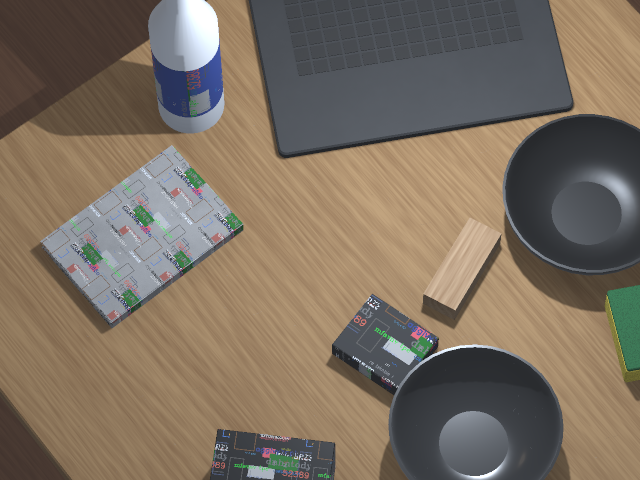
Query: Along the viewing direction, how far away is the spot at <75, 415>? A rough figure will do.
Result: 3.1 m
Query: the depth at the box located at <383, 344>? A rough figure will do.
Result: 3.1 m
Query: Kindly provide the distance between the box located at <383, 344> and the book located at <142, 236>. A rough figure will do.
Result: 0.3 m
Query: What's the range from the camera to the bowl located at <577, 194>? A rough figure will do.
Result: 3.2 m
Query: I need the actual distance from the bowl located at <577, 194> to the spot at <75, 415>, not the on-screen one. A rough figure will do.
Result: 0.6 m
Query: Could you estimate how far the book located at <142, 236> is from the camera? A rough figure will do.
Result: 3.1 m
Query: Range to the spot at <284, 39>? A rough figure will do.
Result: 3.2 m
